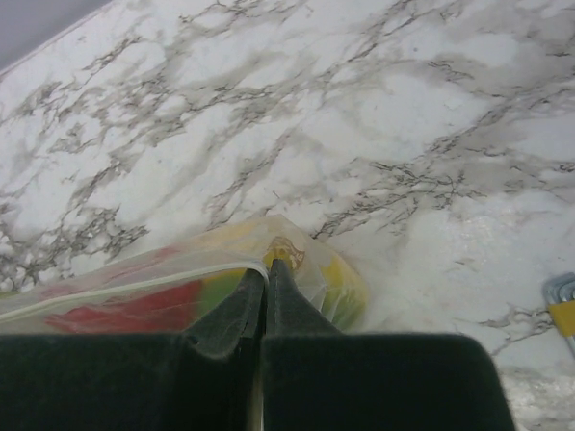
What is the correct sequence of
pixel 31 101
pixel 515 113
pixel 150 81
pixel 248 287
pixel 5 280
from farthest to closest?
pixel 31 101
pixel 5 280
pixel 150 81
pixel 515 113
pixel 248 287

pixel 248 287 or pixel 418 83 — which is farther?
pixel 418 83

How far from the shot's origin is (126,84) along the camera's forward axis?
18.83 inches

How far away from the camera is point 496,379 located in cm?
3.2

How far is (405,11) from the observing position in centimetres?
35.6

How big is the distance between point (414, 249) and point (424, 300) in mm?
43

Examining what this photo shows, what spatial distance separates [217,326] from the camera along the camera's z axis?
0.08 meters

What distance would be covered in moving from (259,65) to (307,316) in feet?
1.21

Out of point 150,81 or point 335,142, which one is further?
point 150,81

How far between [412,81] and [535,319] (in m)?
0.22

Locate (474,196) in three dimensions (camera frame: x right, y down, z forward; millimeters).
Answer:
(153, -15, 309)

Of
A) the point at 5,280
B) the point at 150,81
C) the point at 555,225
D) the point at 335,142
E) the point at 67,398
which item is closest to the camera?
the point at 67,398

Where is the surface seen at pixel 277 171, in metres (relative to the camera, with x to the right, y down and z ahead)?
(-0.010, -0.044, 0.379)

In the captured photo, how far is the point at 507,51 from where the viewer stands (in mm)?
317

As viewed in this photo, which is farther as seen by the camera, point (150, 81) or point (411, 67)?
point (150, 81)

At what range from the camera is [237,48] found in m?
0.42

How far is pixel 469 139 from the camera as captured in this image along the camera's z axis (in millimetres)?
317

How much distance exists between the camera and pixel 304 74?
1.263ft

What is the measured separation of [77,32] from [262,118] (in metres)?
0.34

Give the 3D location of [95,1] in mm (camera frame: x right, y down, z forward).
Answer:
(-265, -296, 519)

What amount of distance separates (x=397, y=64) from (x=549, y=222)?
0.19 meters

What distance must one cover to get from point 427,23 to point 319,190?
0.18 metres

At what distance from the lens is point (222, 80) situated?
16.62 inches
